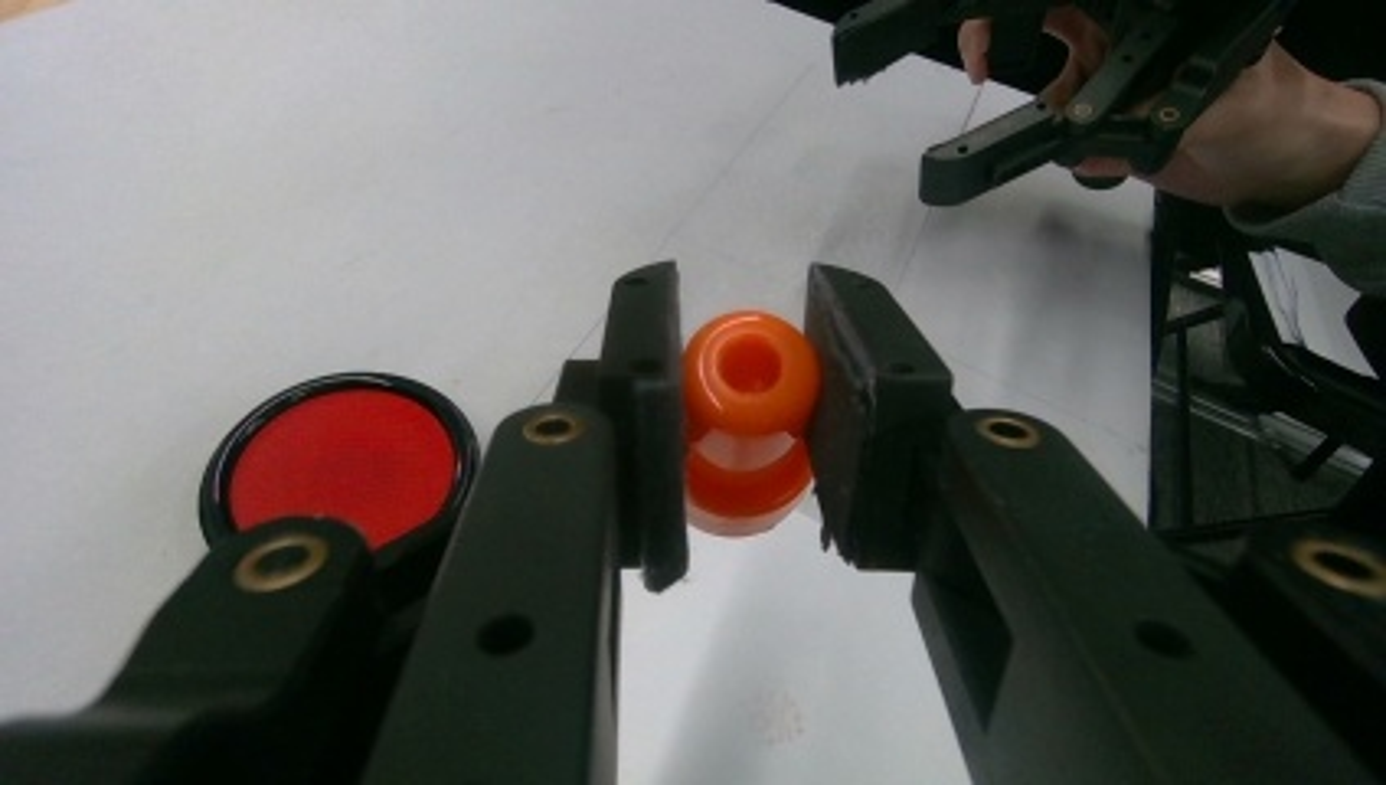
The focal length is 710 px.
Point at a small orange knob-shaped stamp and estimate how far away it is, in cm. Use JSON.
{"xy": [746, 354], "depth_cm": 10.3}
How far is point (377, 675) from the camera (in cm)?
6.2
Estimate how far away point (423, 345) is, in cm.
23.2
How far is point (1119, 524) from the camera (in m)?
0.063
